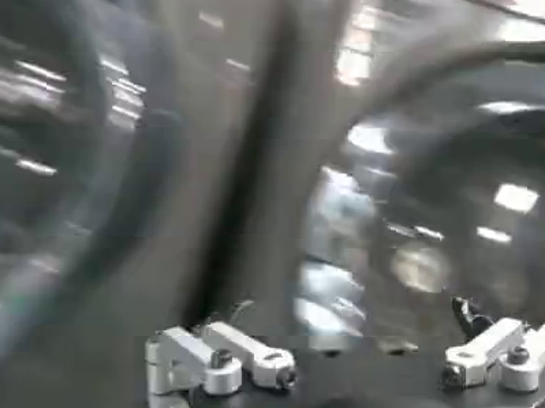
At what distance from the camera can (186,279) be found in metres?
0.652

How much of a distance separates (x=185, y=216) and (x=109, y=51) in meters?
0.232

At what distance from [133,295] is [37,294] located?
0.122m

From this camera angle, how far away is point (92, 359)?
68.0 centimetres

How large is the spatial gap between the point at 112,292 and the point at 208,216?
0.174 meters

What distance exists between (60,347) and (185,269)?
215 mm

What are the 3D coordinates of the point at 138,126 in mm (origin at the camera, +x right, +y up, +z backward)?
(-174, 103, -627)

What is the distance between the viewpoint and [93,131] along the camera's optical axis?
629 mm

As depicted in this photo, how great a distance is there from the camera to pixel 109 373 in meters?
0.675

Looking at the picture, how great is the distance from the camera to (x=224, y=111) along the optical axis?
0.630 meters

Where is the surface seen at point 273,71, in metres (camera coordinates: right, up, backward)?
(0.004, 0.182, -0.626)

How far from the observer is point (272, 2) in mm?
634

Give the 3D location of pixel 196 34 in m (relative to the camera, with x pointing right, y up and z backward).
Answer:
(-0.101, 0.229, -0.630)

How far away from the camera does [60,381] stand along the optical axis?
692 mm

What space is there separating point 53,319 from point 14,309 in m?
0.050

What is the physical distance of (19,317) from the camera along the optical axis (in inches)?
25.74

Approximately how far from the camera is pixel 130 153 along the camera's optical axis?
0.631 meters

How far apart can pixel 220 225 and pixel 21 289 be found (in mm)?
279
